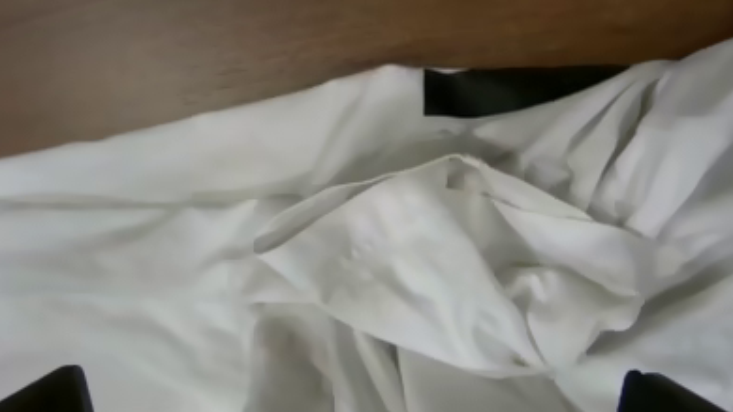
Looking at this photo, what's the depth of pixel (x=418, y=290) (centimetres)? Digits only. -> 24.9
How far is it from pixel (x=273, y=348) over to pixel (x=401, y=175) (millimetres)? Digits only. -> 101
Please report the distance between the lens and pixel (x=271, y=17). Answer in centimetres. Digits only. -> 29.4
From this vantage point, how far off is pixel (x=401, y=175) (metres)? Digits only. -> 0.245
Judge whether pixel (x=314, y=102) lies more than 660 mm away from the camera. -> no
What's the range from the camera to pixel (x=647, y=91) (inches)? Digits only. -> 9.1
